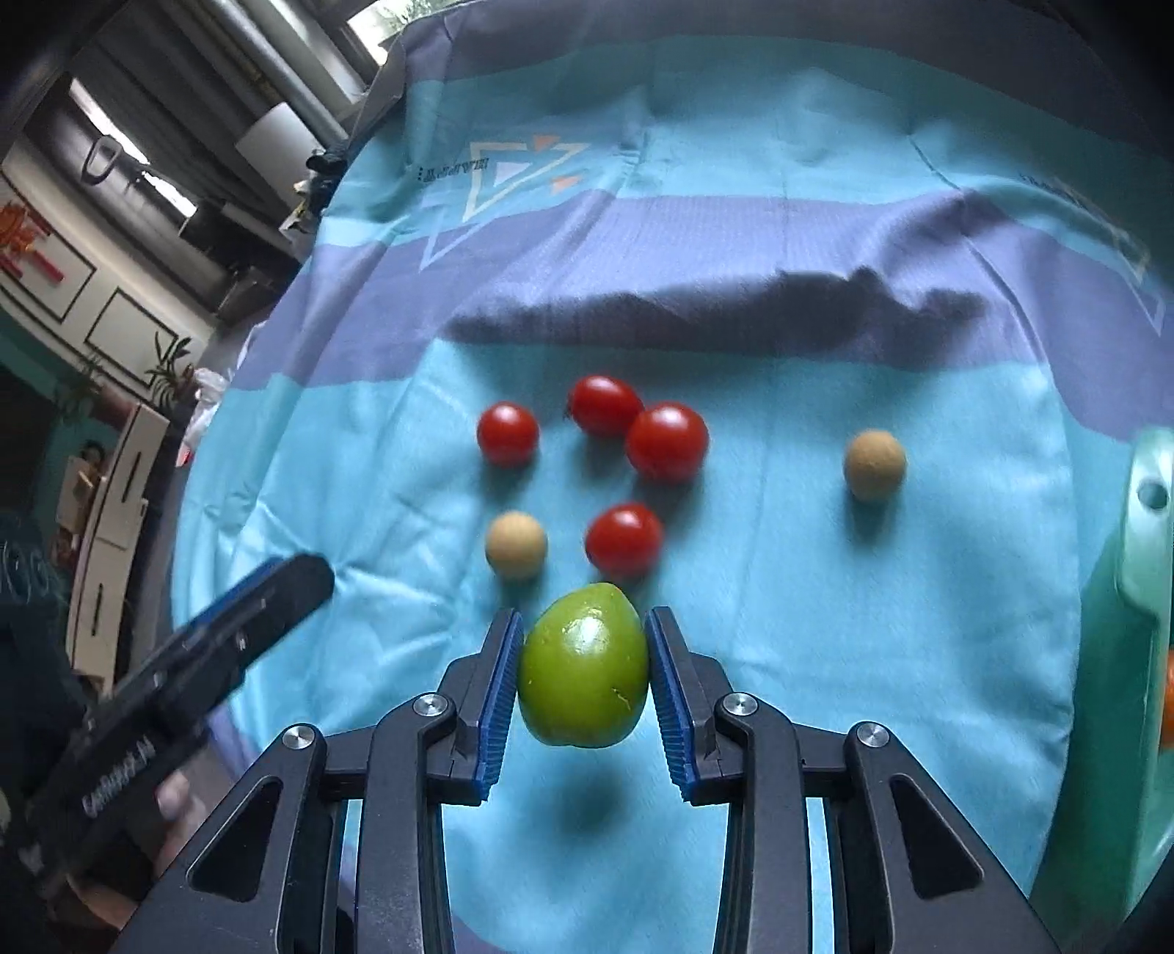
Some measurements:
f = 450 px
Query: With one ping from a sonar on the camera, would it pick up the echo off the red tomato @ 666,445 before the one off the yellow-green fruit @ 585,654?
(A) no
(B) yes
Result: (A)
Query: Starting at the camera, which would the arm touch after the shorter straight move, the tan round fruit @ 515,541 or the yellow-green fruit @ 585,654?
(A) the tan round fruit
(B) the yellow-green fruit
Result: (B)
